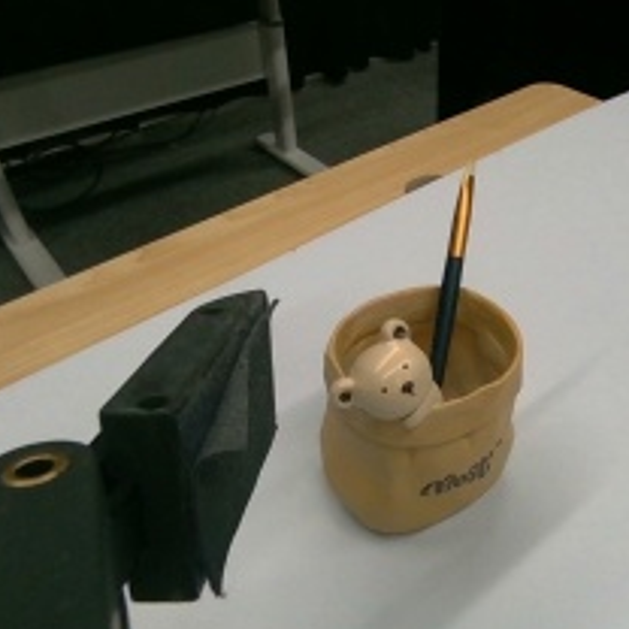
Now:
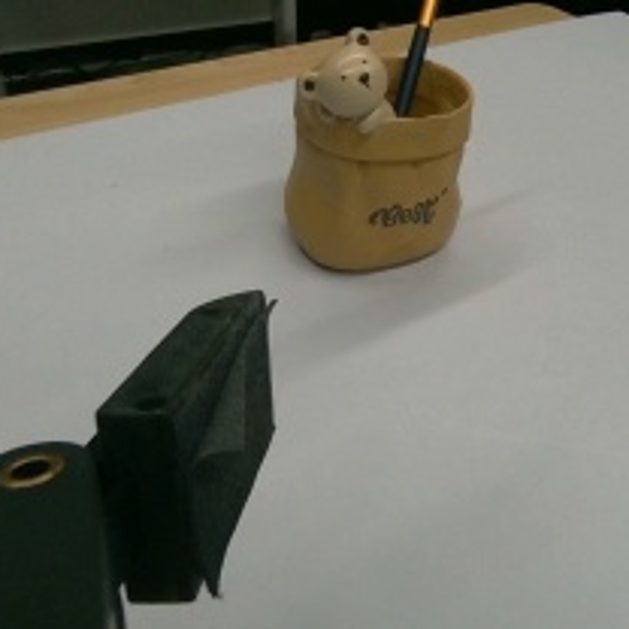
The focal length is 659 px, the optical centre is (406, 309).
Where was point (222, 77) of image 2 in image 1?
[230, 238]
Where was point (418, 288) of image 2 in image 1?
[480, 545]
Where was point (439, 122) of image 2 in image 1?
[490, 391]
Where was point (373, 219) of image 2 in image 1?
[425, 491]
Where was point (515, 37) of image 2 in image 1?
[532, 146]
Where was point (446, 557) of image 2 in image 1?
out of view
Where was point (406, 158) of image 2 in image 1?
[458, 434]
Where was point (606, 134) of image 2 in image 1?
out of view
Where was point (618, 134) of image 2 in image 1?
out of view
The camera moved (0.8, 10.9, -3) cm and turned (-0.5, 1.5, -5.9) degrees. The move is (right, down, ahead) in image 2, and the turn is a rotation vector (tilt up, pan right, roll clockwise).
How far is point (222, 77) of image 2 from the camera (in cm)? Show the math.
In image 1: (230, 238)
Lens distortion: small
Without the rotation = (230, 238) rotated by (0.5, -1.5, 5.9) degrees = (220, 213)
Parallax in y = 213 - 77 = 136 px
Pixels from centre = 213 - 309 = -96 px
Depth = (focal length * move down - pixels from centre * move ahead) / parallax = (659 * 10.9 - (-96) * (-3)) / 136 = (7183.1 - 288) / 136 = 6895.1 / 136 = 50.7 cm
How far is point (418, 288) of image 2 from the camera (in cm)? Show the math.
In image 1: (480, 545)
Lens distortion: small
Without the rotation = (480, 545) rotated by (0.5, -1.5, 5.9) degrees = (438, 543)
Parallax in y = 543 - 288 = 255 px
Pixels from centre = 543 - 309 = 234 px
Depth = (focal length * move down - pixels from centre * move ahead) / parallax = (659 * 10.9 - 234 * (-3)) / 255 = (7183.1 - (-702)) / 255 = 7885.1 / 255 = 30.9 cm
